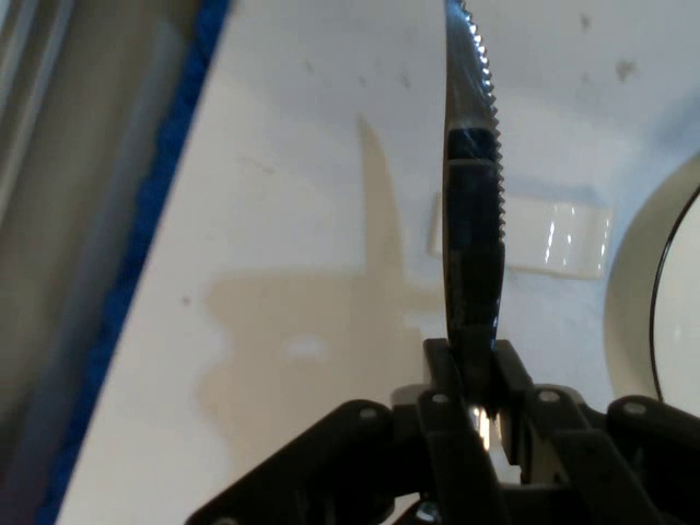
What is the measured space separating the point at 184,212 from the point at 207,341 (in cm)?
6.6

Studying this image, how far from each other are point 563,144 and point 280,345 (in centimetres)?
16.4

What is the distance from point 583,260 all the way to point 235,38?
198 millimetres

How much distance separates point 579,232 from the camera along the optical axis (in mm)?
287

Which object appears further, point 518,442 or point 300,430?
point 300,430

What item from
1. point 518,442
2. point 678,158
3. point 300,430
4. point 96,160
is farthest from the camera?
point 96,160

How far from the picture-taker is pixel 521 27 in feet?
1.007

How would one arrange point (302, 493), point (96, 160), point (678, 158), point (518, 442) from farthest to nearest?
point (96, 160) > point (678, 158) > point (518, 442) > point (302, 493)

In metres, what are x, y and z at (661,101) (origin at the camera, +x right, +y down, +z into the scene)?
(0.138, -0.071, 0.296)

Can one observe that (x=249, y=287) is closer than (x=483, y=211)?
No

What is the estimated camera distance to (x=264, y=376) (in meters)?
0.328

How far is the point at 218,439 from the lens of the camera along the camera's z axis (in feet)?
1.088

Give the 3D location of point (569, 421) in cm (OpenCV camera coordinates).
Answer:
(4.1, 3.0, 12.6)

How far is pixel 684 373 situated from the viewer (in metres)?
0.279

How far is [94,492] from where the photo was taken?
343mm

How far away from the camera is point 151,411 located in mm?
338

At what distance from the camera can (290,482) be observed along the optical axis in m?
0.109

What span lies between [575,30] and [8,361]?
48.6 centimetres

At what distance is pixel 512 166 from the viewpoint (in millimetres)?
308

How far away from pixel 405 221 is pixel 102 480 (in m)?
0.204

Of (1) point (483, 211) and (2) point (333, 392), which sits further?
(2) point (333, 392)

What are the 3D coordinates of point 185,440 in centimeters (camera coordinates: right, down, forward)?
(-8.3, 9.0, 33.5)

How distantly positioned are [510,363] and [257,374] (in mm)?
190
